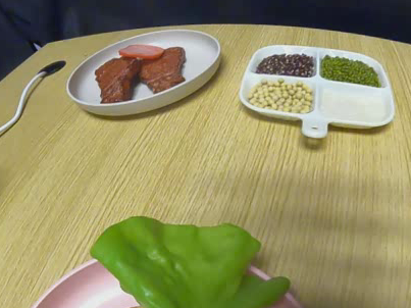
closest to lens, the greens at <185, 277> or the point at <57, 189> = The greens at <185, 277>.
depth at the point at <310, 58> = 15.3 in.
distance between the point at <102, 207> and the greens at <185, 277> = 6.2 in.
